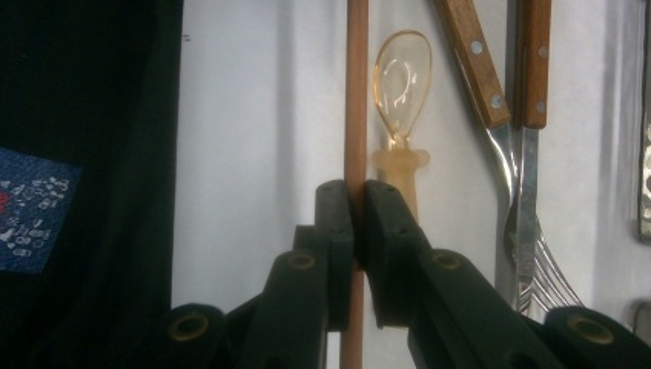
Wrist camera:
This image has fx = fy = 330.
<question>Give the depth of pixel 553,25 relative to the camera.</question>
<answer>17.6 centimeters.</answer>
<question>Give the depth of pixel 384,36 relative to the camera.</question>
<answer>15.8 centimeters.</answer>
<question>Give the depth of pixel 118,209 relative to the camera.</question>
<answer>16.8 centimeters.</answer>
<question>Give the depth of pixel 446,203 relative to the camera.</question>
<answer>16.6 centimeters.</answer>
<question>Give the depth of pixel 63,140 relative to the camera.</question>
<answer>15.2 centimeters.</answer>
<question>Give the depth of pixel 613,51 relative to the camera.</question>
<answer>18.3 centimeters.</answer>
